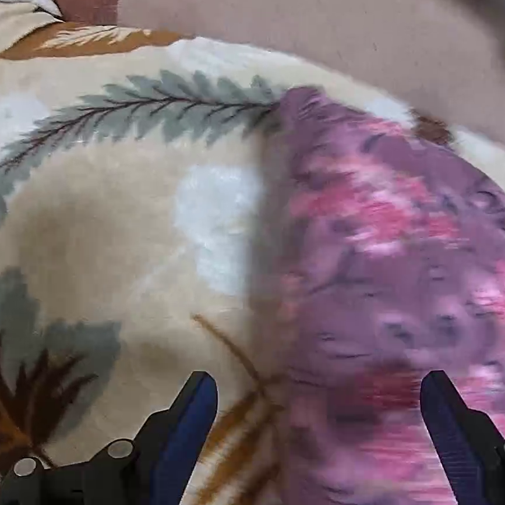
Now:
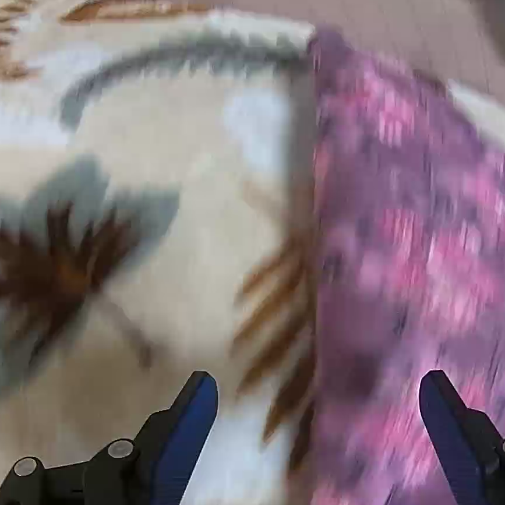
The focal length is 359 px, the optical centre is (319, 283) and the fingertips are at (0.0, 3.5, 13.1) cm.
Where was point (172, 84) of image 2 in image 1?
[115, 150]
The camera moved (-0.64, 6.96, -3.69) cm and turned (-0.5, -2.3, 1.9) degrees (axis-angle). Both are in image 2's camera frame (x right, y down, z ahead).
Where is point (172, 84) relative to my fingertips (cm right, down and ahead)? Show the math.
In image 1: (115, 150)
Lens distortion: too large to triangulate
Estimated depth ≈ 20.8 cm
Right of the camera ≈ -10.3 cm
Down from the camera ≈ -14.0 cm
Offset = (right, down, depth) − fingertips = (-10.3, -14.0, 20.8) − (0.0, 3.5, 13.1) = (-10.3, -17.5, 7.7) cm
Is that point where the fingertips would close? no
